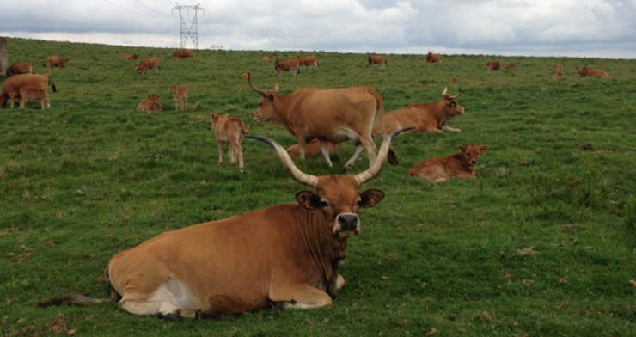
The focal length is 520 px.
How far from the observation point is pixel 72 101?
69.5 feet

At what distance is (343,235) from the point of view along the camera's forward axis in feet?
17.2

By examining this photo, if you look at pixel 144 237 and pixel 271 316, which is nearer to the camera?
pixel 271 316

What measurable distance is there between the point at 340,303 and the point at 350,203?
109cm

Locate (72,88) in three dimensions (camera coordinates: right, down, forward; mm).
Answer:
(-12029, -3939, 25438)

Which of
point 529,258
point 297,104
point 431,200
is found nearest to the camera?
point 529,258

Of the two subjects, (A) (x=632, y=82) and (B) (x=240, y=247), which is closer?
(B) (x=240, y=247)

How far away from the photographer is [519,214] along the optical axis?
8164 mm

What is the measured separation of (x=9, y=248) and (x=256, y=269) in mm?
4080

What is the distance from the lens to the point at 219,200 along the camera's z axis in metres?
9.36

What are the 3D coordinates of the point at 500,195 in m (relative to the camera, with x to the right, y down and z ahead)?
(3.28, 0.49, 9.32)

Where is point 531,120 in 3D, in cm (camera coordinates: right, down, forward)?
(667, -149, 1620)

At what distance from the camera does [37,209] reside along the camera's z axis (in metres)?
9.02

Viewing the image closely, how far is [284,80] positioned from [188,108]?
10788mm

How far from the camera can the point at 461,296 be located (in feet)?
18.5

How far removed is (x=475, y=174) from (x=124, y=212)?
23.4 feet

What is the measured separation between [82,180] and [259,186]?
12.1 ft

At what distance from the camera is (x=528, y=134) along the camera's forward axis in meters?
14.3

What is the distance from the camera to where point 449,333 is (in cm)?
460

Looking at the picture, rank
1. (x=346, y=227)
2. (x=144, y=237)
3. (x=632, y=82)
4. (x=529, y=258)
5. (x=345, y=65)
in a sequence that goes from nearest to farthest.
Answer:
(x=346, y=227) → (x=529, y=258) → (x=144, y=237) → (x=632, y=82) → (x=345, y=65)

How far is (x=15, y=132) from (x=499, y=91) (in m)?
19.1

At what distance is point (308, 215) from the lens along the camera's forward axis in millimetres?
5969

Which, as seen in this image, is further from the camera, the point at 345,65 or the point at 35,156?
the point at 345,65
